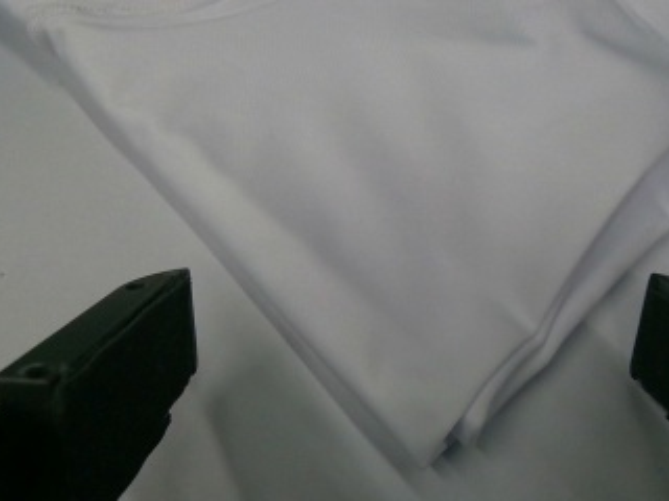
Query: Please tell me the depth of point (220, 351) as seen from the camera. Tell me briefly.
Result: Roughly 106 millimeters.
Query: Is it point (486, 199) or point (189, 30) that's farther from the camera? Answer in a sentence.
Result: It's point (189, 30).
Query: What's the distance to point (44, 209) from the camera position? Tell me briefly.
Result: 133 millimeters, roughly.
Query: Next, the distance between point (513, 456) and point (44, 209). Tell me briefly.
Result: 136 millimeters or so.
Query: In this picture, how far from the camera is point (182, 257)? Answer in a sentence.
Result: Its depth is about 120 millimeters.
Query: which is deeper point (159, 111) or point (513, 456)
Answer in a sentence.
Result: Point (159, 111) is the more distant one.
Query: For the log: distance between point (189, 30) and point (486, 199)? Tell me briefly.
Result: About 109 millimeters.
